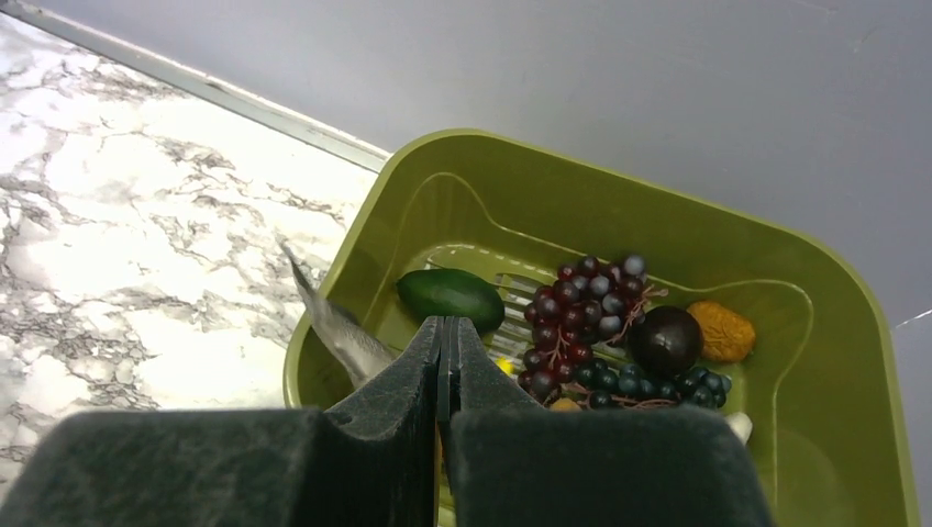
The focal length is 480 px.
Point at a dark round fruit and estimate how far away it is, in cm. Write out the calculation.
Location: (665, 339)
Endpoints: (639, 365), (694, 318)
Span in the image = sqrt((694 - 639)^2 + (365 - 318)^2) = 72 px
True span ≈ 6.2 cm
Depth = focal length * true span / span in the image = 480 * 6.2 / 72 = 41.3 cm
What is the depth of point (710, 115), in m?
0.379
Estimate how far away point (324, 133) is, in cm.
58.9
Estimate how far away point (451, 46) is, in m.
0.429
